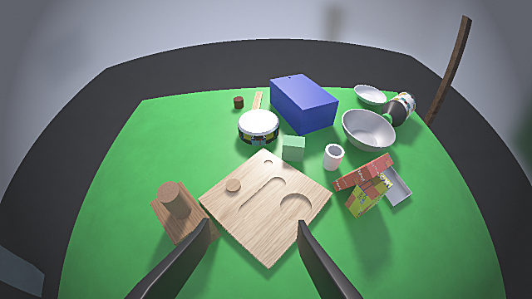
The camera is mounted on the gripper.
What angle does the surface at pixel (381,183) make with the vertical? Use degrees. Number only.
90

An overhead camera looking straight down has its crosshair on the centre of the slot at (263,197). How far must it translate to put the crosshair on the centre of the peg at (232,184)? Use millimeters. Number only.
51

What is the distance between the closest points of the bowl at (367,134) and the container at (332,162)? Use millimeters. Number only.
36

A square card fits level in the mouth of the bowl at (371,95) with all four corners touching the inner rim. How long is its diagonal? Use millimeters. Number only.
99

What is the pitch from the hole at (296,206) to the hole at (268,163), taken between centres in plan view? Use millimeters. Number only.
94

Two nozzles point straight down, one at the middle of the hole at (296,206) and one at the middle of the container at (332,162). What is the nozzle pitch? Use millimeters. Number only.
115

